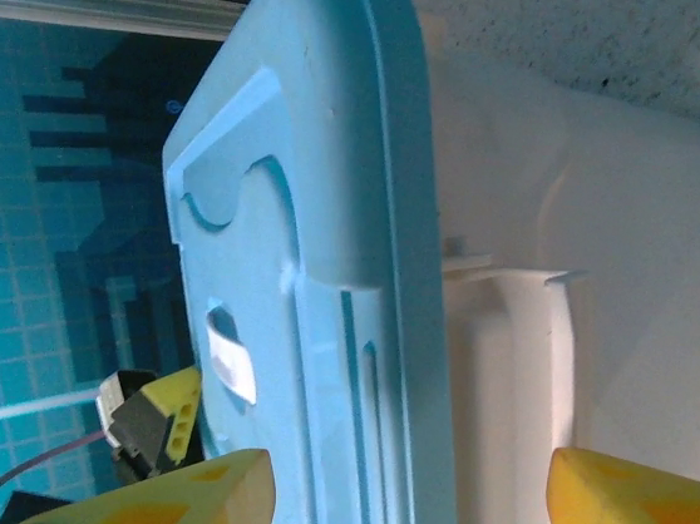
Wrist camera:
Operator: Give the sideways, vertical and forward/back distances from the fingertips to the lid at (x=321, y=230). (in inches)
Robot: left 0.7 inches, up 1.6 inches and forward 0.9 inches
